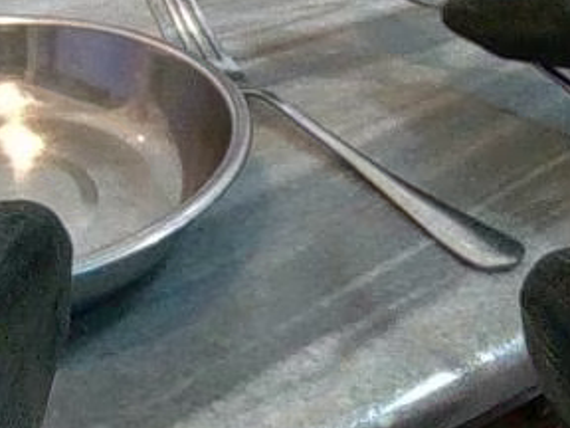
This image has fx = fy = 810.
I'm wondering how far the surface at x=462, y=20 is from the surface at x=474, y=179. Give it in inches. ~2.7 inches.
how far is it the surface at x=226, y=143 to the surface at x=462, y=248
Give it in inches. ~3.0 inches.
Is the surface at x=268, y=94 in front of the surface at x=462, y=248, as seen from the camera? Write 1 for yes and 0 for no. 0
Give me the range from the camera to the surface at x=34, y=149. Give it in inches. ~10.1 inches.
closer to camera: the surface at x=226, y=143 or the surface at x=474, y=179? The surface at x=226, y=143.
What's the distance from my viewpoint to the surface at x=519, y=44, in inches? ~11.4 inches.
